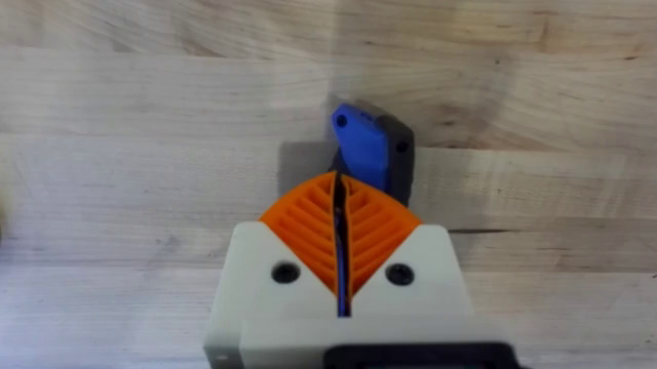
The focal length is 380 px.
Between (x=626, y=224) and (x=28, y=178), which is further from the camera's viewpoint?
(x=626, y=224)

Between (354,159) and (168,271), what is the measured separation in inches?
5.99

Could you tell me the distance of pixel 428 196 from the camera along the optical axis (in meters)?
0.243

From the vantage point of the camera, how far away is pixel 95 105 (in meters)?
0.208

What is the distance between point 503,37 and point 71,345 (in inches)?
13.84

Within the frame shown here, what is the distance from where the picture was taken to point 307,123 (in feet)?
0.722

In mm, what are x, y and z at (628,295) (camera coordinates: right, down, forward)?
(226, 89, 287)

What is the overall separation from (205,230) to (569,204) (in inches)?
9.52

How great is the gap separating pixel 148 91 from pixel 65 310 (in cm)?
16.9

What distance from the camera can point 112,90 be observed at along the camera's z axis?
0.206 m

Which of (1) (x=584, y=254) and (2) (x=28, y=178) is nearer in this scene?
(2) (x=28, y=178)

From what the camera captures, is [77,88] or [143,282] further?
[143,282]

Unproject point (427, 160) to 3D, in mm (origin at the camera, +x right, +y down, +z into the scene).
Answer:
(59, -12, 234)

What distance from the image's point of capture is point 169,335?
0.272 m

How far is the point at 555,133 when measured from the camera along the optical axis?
233mm

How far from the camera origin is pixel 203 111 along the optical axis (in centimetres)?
21.3

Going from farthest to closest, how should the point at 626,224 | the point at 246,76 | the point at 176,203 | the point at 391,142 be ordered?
the point at 626,224
the point at 176,203
the point at 246,76
the point at 391,142

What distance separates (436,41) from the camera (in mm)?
207

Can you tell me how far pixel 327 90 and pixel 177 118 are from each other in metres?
0.087

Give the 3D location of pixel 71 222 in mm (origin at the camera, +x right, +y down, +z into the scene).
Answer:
(-163, 27, 234)

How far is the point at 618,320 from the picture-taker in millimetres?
296

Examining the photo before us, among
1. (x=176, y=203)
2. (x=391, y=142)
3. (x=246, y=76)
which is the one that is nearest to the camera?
(x=391, y=142)

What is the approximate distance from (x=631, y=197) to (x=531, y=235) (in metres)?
0.070
